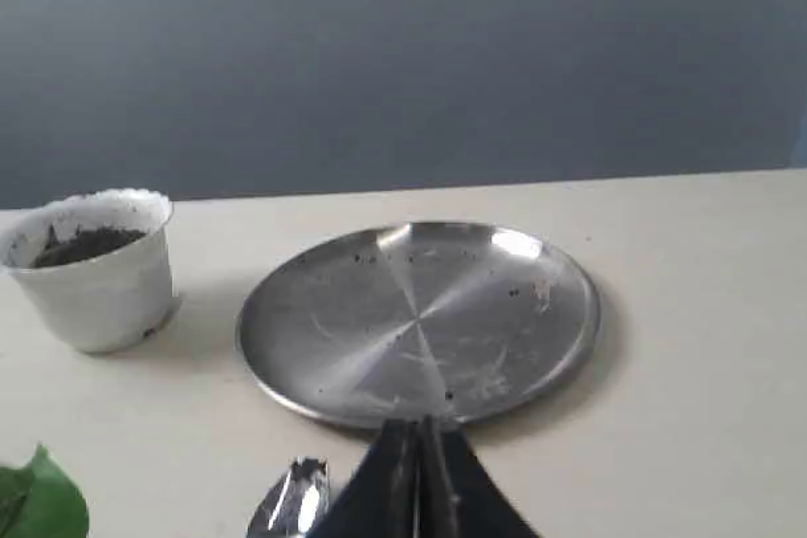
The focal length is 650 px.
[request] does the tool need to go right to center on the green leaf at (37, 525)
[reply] No.
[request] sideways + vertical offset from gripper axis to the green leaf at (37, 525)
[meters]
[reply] It's 0.195m left and 0.160m down.
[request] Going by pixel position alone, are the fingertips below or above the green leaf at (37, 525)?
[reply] In the photo, the fingertips are above the green leaf at (37, 525).
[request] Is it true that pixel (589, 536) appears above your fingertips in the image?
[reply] No.
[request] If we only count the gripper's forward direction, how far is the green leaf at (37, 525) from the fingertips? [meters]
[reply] Something like 0.175m.
